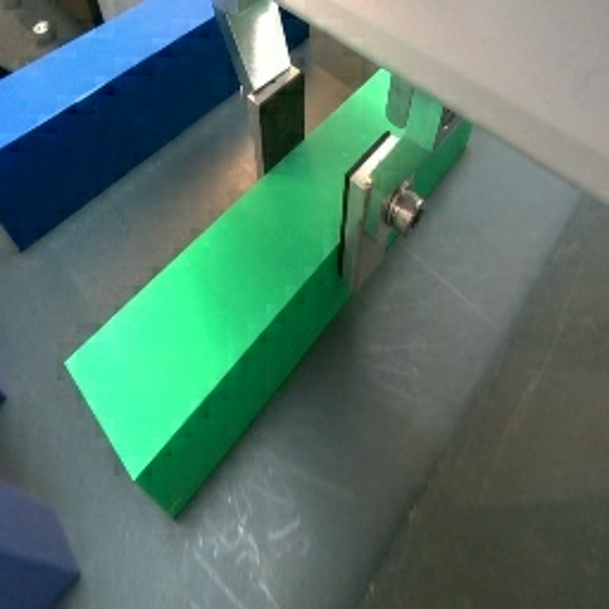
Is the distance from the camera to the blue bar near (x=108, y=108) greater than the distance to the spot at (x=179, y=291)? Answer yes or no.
yes

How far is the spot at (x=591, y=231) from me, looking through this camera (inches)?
6.0in

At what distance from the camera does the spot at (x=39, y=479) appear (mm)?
128mm

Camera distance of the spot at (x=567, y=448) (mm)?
100mm

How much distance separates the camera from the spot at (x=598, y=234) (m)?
0.150m

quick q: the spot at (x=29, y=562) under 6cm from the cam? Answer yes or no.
no

